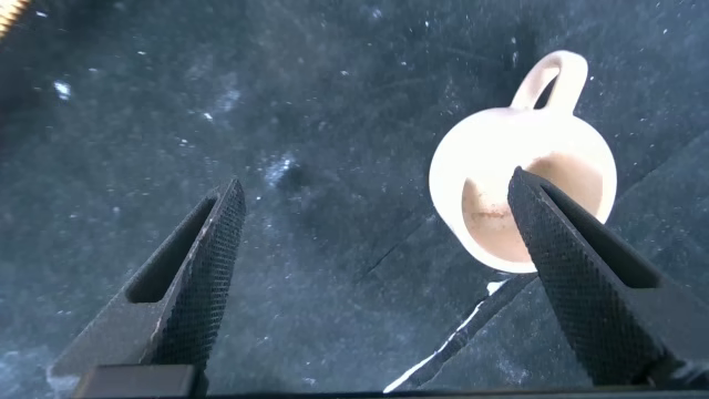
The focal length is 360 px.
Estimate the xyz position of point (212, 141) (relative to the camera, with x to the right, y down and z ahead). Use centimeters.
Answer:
(-5.6, -2.3, 14.6)

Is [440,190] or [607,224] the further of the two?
[607,224]

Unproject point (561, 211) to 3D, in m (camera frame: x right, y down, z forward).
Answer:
(0.059, 0.004, 0.098)

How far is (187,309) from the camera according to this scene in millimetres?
79

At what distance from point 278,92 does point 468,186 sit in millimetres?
86

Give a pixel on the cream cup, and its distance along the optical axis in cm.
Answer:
[489,207], 15.2 cm

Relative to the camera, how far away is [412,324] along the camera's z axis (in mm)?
173

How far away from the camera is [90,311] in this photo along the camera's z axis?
166mm

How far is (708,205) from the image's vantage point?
0.526 feet

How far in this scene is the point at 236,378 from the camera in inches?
7.04

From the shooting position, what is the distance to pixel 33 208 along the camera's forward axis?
152 mm

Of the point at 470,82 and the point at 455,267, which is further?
the point at 455,267

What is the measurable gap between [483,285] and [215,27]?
0.523 feet

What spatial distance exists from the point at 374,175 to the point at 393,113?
1.05 inches

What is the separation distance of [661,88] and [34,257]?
279 mm

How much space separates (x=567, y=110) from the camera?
0.373 ft

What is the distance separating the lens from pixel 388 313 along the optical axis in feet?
0.561

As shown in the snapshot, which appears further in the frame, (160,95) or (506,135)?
(160,95)
